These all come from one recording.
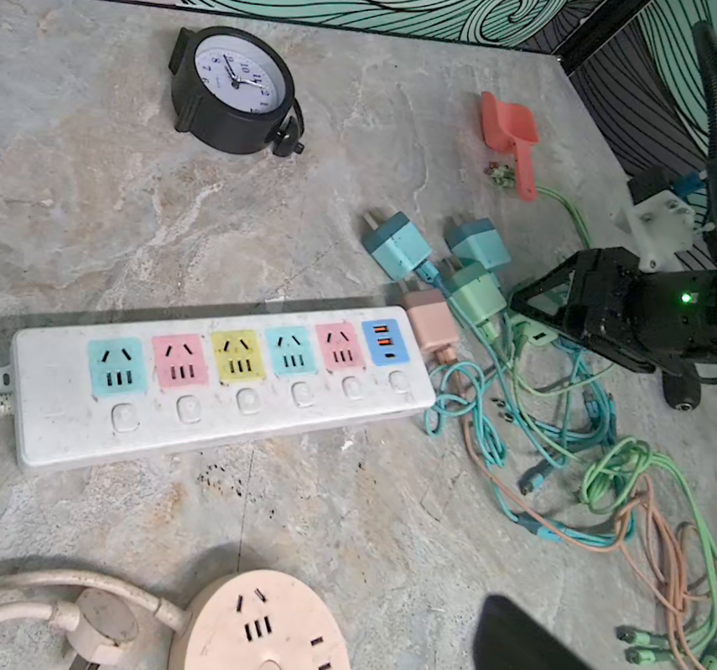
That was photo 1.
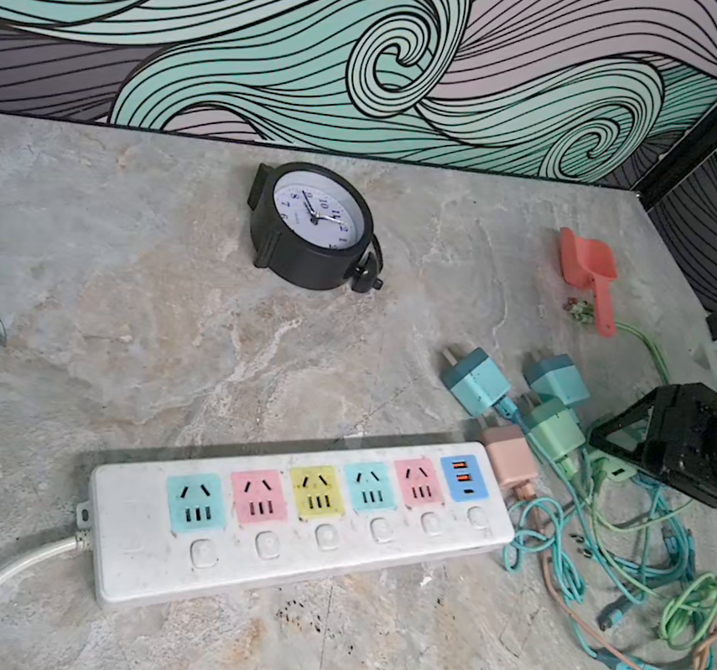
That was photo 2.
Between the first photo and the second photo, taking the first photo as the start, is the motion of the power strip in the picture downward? Yes
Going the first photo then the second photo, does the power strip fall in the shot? Yes
